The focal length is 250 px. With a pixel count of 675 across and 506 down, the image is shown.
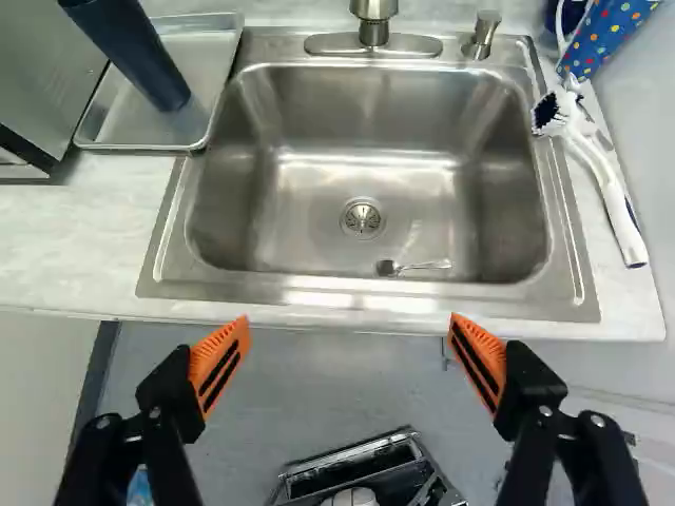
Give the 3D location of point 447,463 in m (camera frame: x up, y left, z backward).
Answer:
(-0.795, -0.397, -0.994)

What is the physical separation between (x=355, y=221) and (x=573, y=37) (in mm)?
489

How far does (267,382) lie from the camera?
1.07 m

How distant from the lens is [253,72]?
467 millimetres

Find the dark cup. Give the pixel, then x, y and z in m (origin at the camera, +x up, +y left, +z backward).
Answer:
(136, 52), at (0.290, 0.289, -0.334)

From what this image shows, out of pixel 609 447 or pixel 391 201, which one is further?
pixel 391 201

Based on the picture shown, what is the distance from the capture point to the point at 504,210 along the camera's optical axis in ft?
1.49

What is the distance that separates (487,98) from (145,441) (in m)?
0.64

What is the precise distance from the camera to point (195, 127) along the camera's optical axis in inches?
16.33

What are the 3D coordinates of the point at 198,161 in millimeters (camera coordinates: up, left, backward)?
(163, 239, -404)

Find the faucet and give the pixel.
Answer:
[373,10]

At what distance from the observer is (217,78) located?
0.44 metres

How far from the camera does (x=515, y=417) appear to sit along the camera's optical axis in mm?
112

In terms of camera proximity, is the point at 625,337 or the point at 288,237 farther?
the point at 288,237

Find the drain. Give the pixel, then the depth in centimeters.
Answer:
(363,218), 60.6 centimeters

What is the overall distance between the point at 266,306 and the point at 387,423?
0.95 metres

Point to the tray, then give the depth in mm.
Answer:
(207,63), 458 mm

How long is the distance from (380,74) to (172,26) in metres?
0.42

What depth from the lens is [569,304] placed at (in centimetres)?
32.7

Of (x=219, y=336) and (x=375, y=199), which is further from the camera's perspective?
(x=375, y=199)

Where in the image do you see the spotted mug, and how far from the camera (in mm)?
(620, 32), 345 mm

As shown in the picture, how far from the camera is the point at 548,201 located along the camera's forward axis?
14.60 inches
